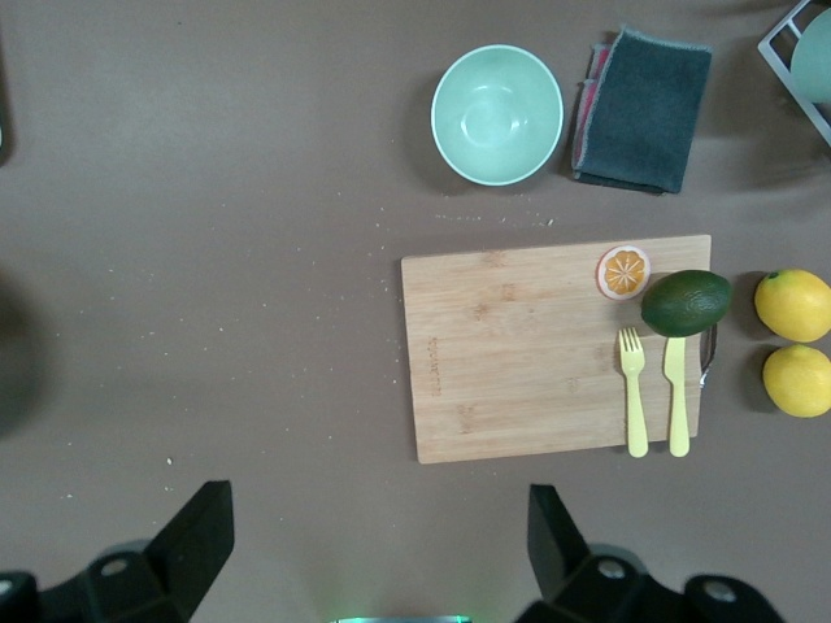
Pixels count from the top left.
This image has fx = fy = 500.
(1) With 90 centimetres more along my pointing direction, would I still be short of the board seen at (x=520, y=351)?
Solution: no
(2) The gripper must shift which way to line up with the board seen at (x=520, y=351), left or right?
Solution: right
